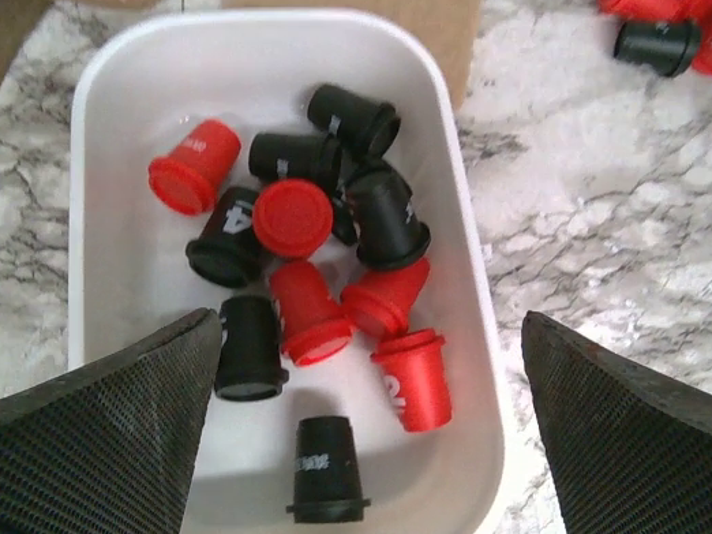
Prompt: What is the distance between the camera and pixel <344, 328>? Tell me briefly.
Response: Approximately 24 cm.

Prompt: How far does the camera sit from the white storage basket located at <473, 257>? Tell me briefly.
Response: Roughly 22 cm.

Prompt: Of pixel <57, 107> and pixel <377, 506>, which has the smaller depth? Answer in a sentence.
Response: Pixel <377, 506> is nearer the lens.

